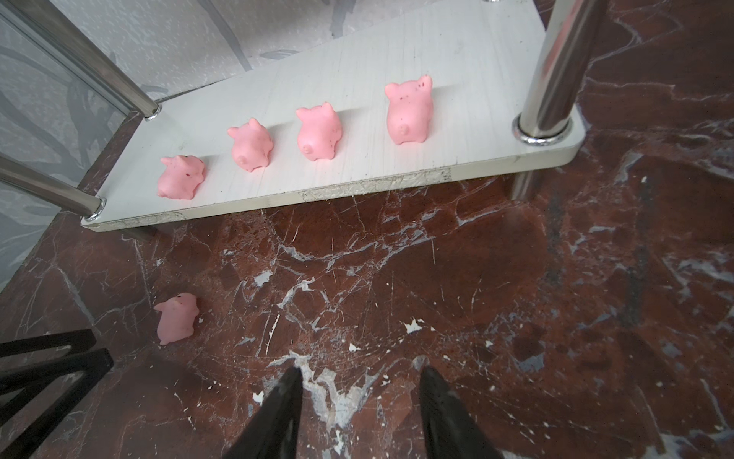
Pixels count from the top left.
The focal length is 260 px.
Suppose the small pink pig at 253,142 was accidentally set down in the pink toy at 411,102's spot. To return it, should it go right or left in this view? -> left
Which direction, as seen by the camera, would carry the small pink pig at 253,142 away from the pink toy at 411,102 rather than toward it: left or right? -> left
